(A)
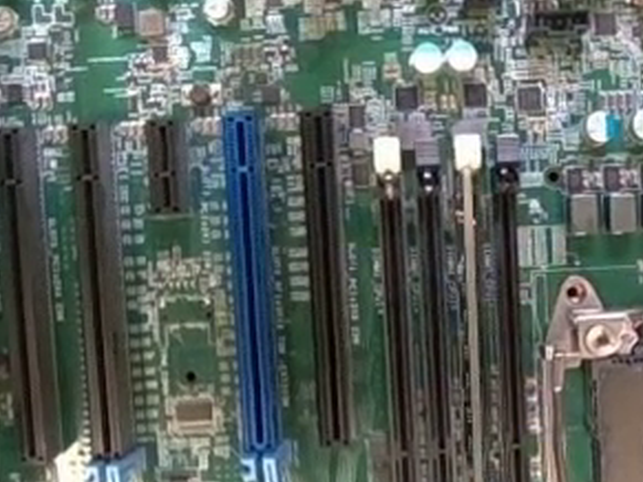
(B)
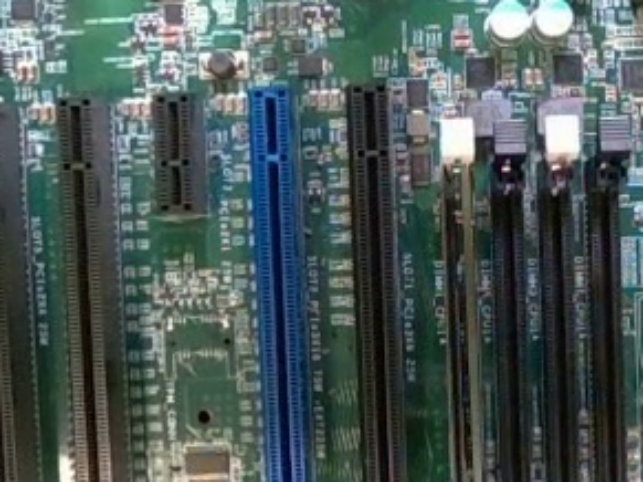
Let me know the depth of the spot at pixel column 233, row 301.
19.6 cm
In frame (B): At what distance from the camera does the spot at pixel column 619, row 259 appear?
18.3 cm
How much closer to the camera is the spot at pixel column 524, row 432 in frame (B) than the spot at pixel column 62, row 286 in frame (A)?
6.4 cm
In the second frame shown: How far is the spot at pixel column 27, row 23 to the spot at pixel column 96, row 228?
4.9 cm
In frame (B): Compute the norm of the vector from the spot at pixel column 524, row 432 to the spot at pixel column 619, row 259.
4.3 cm
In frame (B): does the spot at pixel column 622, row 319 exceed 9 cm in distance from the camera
yep
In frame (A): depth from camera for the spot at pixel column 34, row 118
24.9 cm
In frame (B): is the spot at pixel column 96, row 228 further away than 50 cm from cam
nope
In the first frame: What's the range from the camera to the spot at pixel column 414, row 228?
23.8 cm
